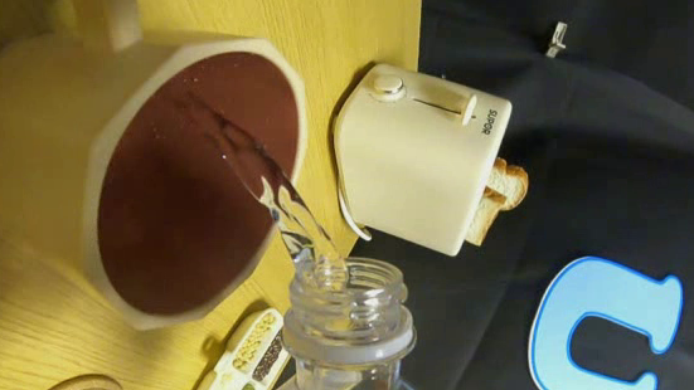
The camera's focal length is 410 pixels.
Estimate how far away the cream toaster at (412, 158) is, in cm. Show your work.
True size ~ 14.9 cm
Edges: (332, 134), (488, 182)
Apparent size = sqrt((488 - 332)**2 + (182 - 134)**2) = 163 px
Distance from the camera = focal length * true size / apparent size = 410 * 14.9 / 163 = 37.5 cm
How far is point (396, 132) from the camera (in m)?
0.347
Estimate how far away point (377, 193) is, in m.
0.431
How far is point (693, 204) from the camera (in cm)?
67.2
